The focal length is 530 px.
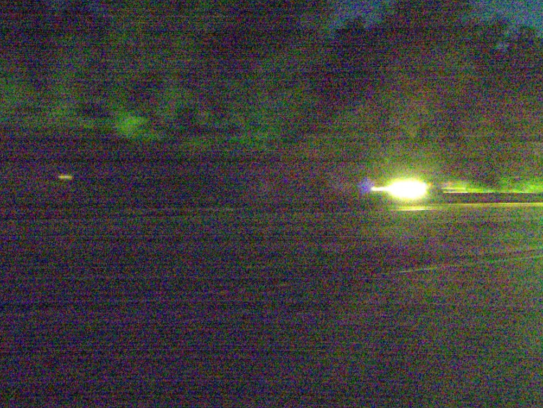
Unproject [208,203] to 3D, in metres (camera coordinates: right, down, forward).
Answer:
(-1.08, -0.01, 8.98)

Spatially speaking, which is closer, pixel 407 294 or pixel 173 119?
pixel 407 294

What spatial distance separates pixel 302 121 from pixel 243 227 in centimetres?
2860

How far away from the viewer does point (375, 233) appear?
1191 cm

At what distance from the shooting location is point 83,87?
30.7 metres

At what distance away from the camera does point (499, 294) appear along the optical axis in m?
8.04

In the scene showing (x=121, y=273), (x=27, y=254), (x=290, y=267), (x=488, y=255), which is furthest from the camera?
(x=488, y=255)

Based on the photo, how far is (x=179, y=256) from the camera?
26.5 feet

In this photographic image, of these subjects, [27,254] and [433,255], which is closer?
[27,254]

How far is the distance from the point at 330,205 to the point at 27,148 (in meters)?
5.75

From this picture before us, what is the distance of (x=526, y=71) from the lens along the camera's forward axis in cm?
7768

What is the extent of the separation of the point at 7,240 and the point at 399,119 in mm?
38281

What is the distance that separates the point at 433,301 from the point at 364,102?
33183 millimetres

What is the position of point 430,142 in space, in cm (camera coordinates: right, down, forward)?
(1186, -455, 4280)

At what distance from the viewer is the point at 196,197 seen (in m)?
8.73

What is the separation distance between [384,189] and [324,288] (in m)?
4.32

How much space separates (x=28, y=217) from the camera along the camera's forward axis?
22.6ft

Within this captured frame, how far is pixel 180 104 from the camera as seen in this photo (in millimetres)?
29483

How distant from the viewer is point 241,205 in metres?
9.01

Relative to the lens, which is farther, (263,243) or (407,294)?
(263,243)

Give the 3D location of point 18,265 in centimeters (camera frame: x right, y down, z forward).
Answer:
(-321, 76, 642)

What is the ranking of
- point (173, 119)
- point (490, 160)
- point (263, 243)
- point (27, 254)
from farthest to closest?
point (490, 160) → point (173, 119) → point (263, 243) → point (27, 254)

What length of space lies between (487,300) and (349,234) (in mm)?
3886
